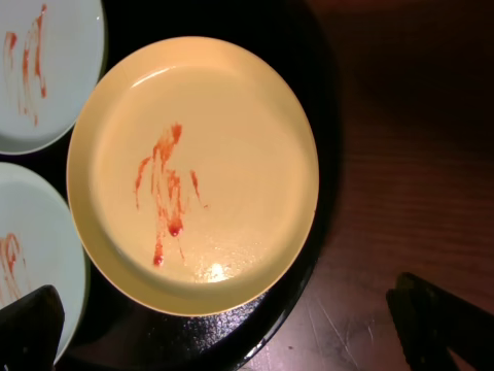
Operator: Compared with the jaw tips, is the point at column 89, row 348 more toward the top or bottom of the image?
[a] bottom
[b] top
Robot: [a]
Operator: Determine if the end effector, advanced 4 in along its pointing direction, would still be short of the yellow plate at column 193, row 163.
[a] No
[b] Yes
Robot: [b]
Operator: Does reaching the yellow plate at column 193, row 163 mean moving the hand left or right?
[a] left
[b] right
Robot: [a]
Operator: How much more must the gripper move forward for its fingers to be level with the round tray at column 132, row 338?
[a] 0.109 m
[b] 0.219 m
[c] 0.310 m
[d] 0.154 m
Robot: [a]
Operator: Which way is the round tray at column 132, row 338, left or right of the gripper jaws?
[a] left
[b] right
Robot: [a]
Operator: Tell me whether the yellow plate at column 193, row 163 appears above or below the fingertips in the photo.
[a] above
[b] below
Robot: [a]
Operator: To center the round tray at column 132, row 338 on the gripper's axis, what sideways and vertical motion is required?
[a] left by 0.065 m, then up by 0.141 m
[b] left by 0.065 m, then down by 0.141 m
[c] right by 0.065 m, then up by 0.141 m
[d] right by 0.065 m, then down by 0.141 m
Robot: [b]
